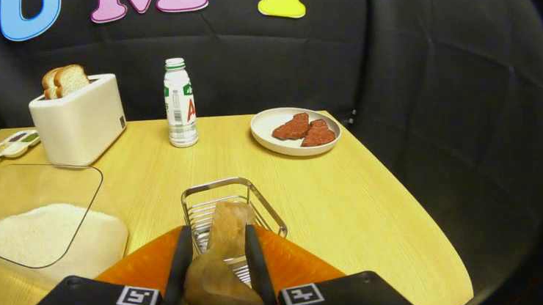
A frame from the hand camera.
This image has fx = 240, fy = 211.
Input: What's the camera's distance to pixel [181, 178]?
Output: 38.7cm
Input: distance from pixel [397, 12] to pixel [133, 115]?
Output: 102.0cm
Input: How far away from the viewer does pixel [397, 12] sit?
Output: 63.2cm
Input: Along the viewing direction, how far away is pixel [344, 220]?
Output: 33.6cm
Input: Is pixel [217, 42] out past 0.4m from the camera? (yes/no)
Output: yes
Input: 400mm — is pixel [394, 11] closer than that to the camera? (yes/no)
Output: no
